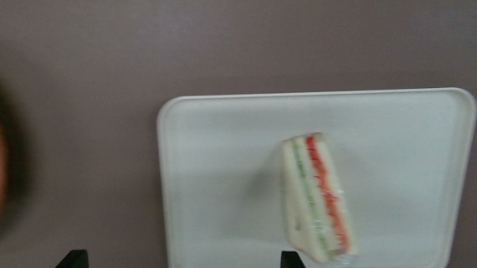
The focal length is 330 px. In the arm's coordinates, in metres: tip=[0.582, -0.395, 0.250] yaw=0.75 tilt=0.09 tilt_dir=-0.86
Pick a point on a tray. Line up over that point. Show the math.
Tray: pixel (399, 143)
Spot straight below the gripper: (201, 143)
Gap right in the image ≈ 0.247 m
Gap up in the image ≈ -0.002 m
Image right, in the arm's axes = (cos(yaw), sin(yaw)) = (cos(0.75), sin(0.75)) = (0.732, 0.682)
Image up, in the arm's axes = (-sin(yaw), cos(yaw)) = (-0.682, 0.732)
Move = gap right × image right + gap up × image up = 0.247 × (0.732, 0.682) + (-0.002) × (-0.682, 0.732) = (0.182, 0.167) m
Target = tip + move = (0.582, -0.395) + (0.182, 0.167) = (0.764, -0.228) m
Distance to move = √(0.182² + 0.167²) = 0.247 m
Lined up to begin with (within 0.02 m)? 0.247 ≥ 0.02, so no
